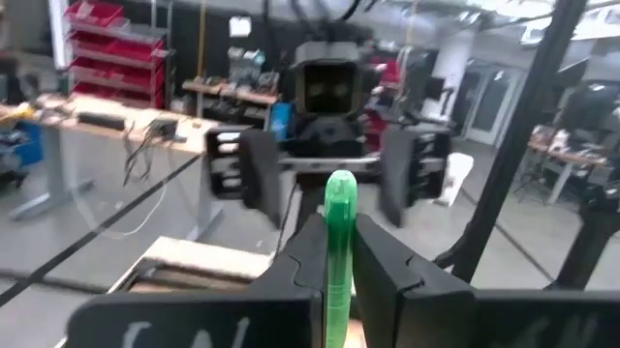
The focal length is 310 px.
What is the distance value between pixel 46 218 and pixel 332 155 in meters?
2.850

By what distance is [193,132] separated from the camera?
2173 millimetres

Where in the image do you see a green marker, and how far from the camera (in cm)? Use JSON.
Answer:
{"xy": [339, 207], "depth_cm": 9.6}

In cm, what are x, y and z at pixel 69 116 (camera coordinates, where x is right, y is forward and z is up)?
(-154.4, 196.8, 38.5)

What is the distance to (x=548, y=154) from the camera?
4779 mm

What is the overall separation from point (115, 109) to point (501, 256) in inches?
137.74

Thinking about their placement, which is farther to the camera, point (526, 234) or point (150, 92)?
point (150, 92)

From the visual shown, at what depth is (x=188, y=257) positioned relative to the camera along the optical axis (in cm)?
82.9

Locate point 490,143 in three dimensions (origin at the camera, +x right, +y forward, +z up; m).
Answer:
(2.991, 5.245, 0.565)

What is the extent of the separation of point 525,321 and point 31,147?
145.55 inches

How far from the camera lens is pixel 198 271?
2.564 ft

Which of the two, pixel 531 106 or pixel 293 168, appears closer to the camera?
pixel 293 168

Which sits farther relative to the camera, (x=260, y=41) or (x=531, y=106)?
(x=260, y=41)

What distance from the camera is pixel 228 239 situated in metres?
2.435

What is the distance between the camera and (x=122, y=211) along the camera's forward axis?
254.4 centimetres

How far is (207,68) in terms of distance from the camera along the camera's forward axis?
186.27 inches

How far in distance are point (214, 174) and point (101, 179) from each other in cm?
333.9

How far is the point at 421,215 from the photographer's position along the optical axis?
3.499 metres
